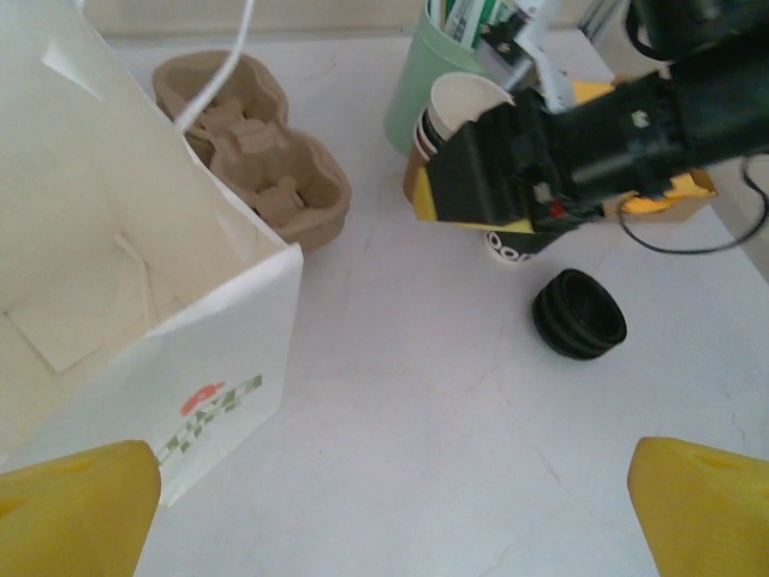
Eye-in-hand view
How far do I need to slide sideways to line up with the paper bag at (x=144, y=301)?
Left by 21.3 cm.

Given the gripper's current pointing direction, how far ahead of the fingertips is the paper bag at (x=144, y=301)?
Approximately 29.3 cm.

